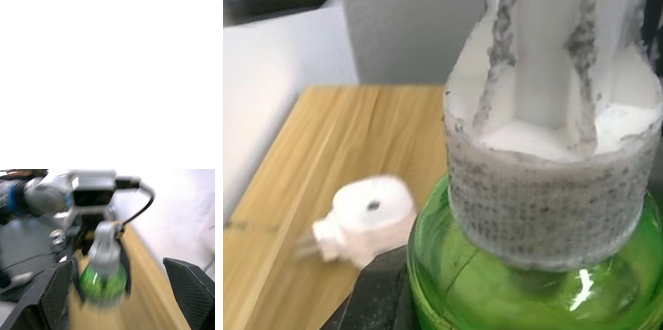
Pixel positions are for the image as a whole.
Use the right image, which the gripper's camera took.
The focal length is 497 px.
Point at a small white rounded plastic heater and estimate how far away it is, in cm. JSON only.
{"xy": [364, 218], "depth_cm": 33.2}
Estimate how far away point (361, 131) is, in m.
0.480
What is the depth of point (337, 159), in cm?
45.0
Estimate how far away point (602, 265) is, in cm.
6.5
